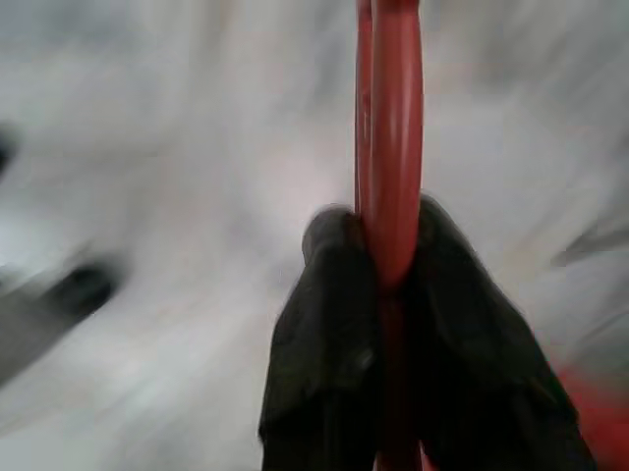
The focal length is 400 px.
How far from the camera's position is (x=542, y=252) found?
83.7 cm

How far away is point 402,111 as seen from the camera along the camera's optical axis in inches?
2.48

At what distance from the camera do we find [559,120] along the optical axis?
86.2 centimetres

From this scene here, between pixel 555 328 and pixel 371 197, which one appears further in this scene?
pixel 555 328

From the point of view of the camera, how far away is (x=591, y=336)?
85.5cm

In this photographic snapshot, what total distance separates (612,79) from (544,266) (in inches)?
18.14

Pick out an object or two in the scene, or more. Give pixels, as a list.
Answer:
- red hanger (390, 147)

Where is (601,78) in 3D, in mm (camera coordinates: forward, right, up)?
(891, 641, 334)

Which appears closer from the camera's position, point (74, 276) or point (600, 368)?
point (74, 276)

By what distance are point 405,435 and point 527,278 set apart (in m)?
0.876

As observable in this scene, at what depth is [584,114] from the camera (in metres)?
0.876

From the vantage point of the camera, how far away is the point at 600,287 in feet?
2.840

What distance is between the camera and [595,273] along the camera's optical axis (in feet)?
2.835

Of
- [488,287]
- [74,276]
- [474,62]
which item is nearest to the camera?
[488,287]

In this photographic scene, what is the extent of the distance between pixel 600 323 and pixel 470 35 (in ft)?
2.242

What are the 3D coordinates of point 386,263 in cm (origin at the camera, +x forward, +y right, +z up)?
(6.7, 1.2, -0.6)

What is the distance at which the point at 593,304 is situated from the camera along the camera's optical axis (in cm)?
86.0

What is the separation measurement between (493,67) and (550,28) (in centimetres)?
17.2
